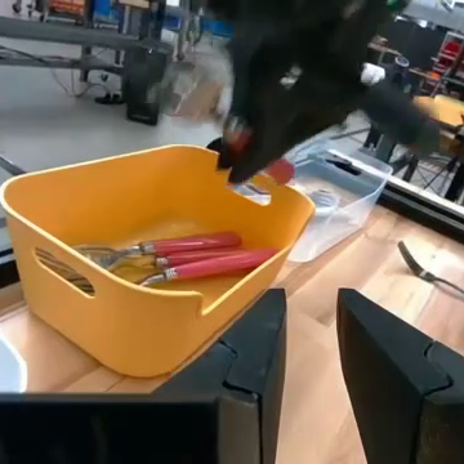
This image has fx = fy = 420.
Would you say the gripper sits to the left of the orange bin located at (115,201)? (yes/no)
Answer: no
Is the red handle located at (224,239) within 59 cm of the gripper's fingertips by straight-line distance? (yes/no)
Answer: yes
